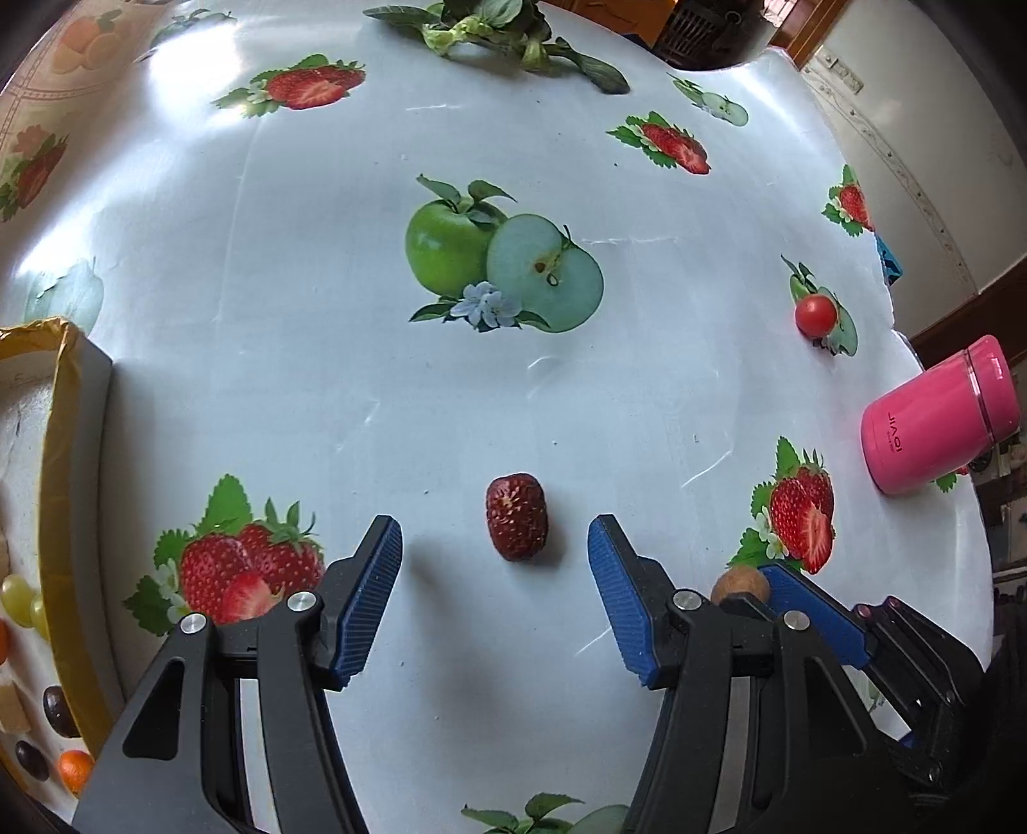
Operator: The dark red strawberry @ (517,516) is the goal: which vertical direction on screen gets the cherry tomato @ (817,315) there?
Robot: down
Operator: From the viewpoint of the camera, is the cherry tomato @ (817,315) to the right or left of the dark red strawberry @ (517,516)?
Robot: right
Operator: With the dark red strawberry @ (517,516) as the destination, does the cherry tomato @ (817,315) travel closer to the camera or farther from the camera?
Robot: closer
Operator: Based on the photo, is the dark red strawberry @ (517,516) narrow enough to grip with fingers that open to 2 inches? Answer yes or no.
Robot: yes
